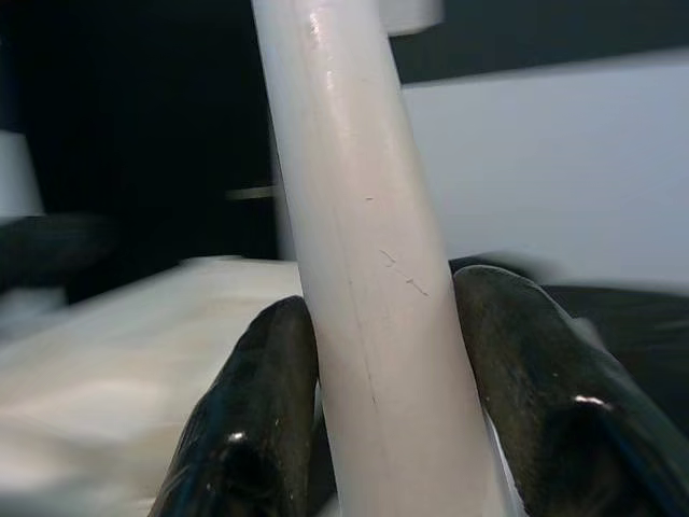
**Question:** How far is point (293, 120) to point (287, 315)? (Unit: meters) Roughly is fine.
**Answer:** 0.04 metres

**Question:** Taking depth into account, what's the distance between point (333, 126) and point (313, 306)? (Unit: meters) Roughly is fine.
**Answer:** 0.04 metres

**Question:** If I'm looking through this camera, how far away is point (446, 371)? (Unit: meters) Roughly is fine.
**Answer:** 0.08 metres

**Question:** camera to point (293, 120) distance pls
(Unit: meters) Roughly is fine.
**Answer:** 0.10 metres

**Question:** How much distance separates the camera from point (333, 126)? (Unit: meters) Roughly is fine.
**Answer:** 0.09 metres

